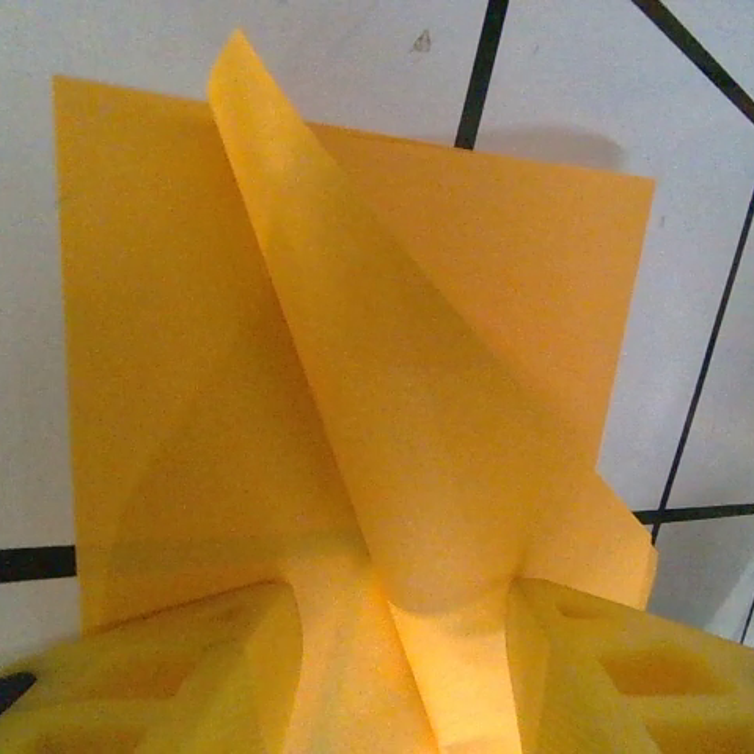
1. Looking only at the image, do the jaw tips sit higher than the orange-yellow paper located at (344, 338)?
No.
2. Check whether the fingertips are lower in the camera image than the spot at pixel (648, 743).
No.
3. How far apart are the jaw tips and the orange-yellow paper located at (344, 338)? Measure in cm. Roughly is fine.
4cm, roughly.
